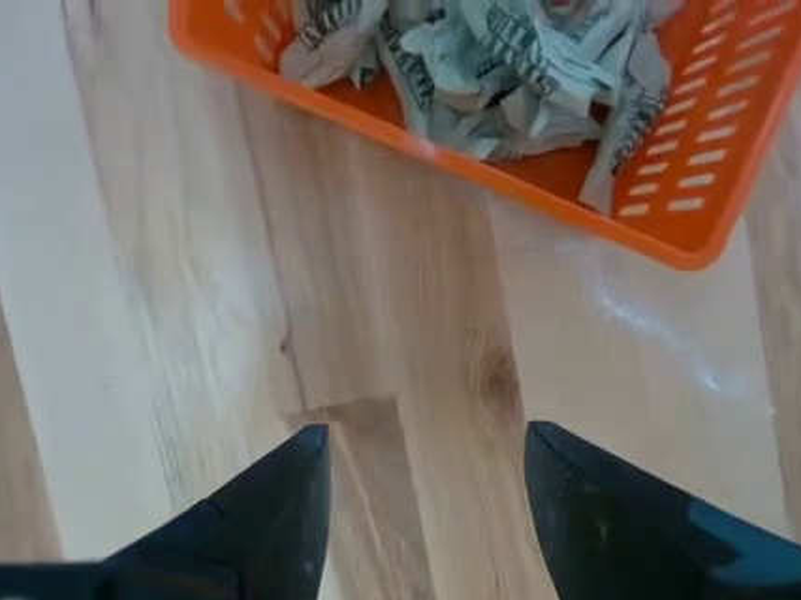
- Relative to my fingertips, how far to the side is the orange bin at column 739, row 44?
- About 9.5 centimetres right, I think.
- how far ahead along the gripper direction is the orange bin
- 9.9 centimetres or so.
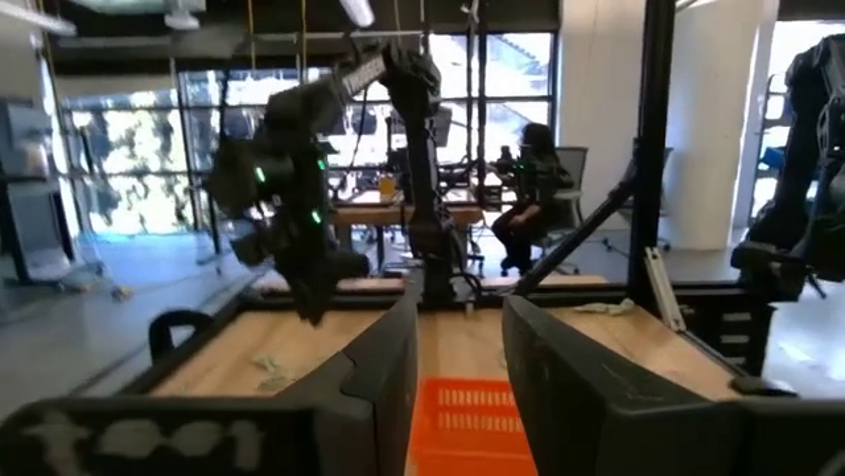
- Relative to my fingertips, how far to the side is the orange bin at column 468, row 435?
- About 3.2 centimetres right, I think.
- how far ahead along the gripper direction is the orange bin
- 24.0 centimetres or so.
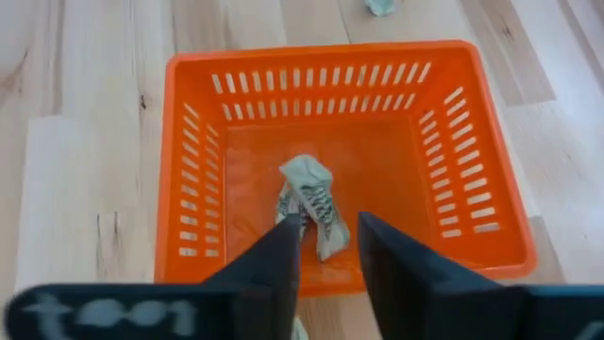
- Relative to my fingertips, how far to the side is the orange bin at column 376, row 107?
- About 3.4 centimetres right, I think.
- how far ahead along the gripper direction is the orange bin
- 9.6 centimetres or so.
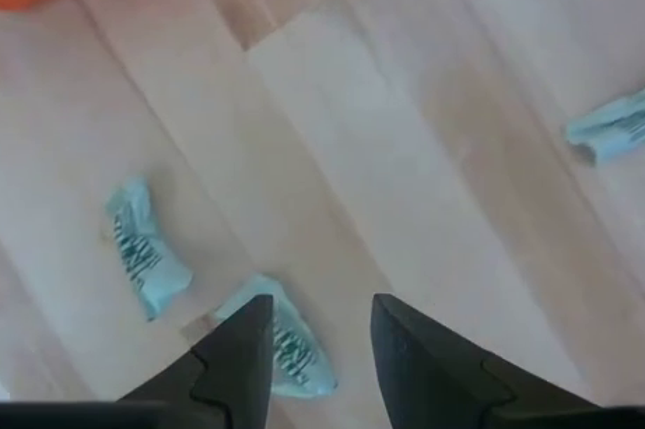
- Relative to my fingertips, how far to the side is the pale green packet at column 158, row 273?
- About 6.2 centimetres left, I think.
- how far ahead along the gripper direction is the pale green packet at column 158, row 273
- 7.8 centimetres or so.
